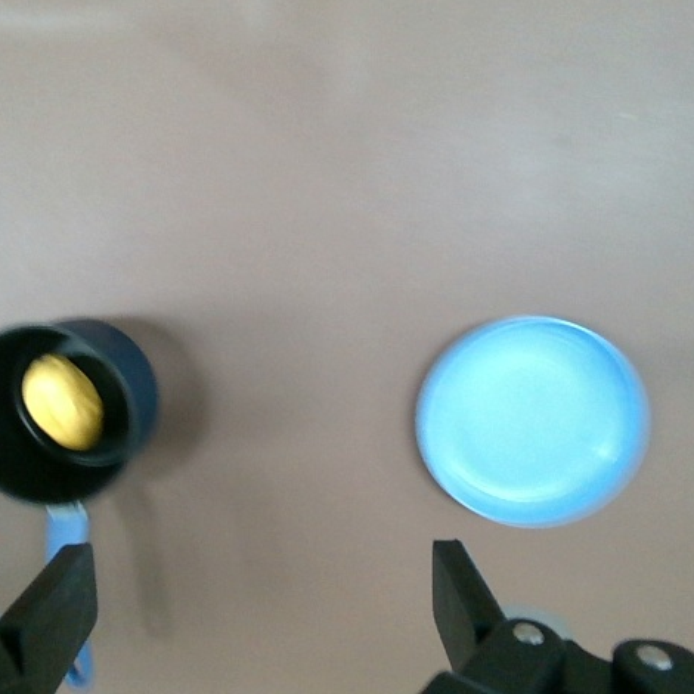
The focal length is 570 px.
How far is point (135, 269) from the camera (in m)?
0.562
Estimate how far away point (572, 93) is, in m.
0.493
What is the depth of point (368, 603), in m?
0.601
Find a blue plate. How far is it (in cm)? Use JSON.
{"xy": [532, 409], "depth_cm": 54.0}
